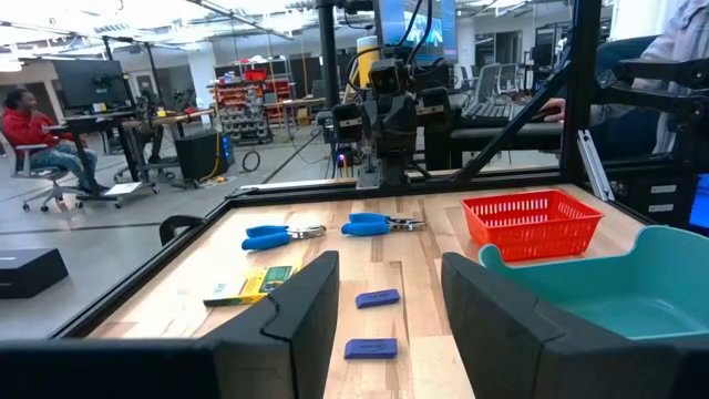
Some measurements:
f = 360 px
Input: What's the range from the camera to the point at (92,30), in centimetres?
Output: 337.9 cm.
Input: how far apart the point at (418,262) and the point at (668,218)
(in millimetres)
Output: 594 mm.
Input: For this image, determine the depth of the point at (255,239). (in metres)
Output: 0.432 m.
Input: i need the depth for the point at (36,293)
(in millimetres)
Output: 1900 mm.
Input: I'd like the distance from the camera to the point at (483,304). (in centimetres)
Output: 7.7 cm.
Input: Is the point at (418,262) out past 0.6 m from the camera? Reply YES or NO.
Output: NO.
